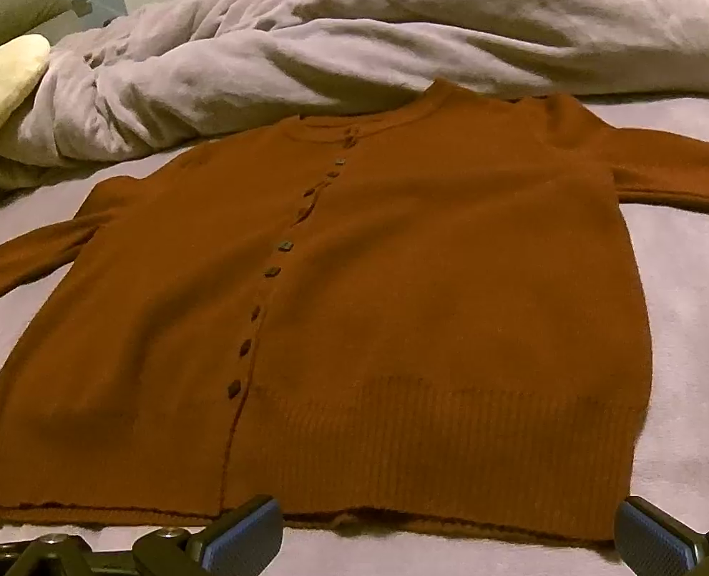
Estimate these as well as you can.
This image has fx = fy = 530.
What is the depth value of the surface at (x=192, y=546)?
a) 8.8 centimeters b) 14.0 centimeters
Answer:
a
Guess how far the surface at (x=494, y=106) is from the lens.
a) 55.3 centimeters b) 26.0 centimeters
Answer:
a
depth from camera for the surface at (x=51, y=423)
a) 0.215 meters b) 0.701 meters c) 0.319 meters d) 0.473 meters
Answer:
c
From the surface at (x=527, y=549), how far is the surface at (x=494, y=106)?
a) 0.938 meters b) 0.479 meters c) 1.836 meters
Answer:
b
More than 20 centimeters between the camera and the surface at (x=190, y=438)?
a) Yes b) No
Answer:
a
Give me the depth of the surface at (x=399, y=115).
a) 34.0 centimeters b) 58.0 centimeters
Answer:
b
